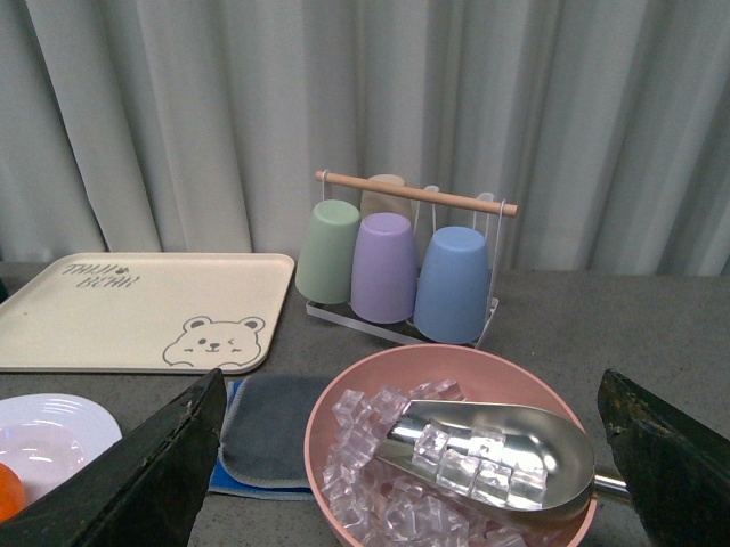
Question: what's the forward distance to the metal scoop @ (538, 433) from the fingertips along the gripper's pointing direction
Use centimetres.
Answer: 14.3 cm

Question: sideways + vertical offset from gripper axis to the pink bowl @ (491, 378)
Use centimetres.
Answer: right by 10.0 cm; down by 20.2 cm

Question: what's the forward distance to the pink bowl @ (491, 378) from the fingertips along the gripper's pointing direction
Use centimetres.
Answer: 22.1 cm

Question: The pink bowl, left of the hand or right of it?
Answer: right

